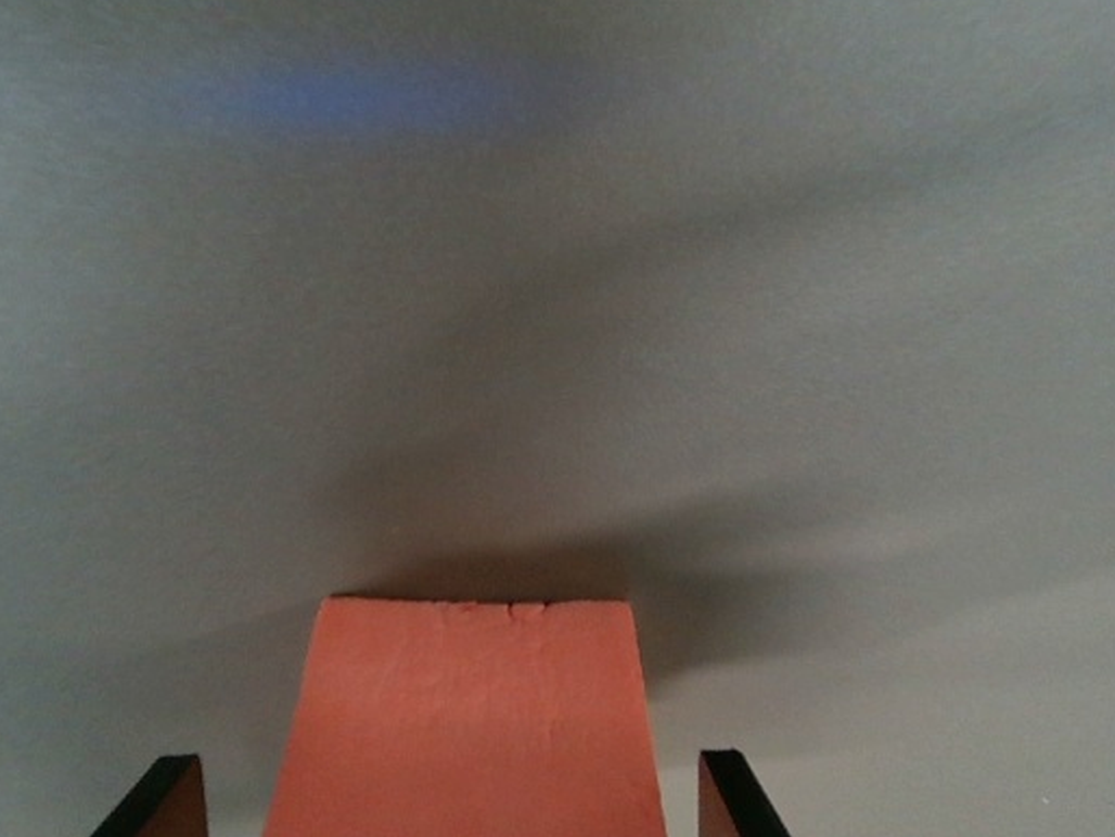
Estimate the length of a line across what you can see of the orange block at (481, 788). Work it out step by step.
Physical size ≈ 6.0 cm
Edges: (278, 788), (658, 788)
Apparent size = 658 − 278 = 380 px
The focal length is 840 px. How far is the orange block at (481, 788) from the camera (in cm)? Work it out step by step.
Distance from the camera = focal length × physical size ÷ apparent size = 840 × 6.0 ÷ 380 = 13.3 cm
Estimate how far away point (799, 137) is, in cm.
11.4
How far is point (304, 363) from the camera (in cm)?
13.6
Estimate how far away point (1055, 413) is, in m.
0.140
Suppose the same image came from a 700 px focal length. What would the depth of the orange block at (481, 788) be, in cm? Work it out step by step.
Distance from the camera = focal length × physical size ÷ apparent size = 700 × 6.0 ÷ 380 = 11.1 cm
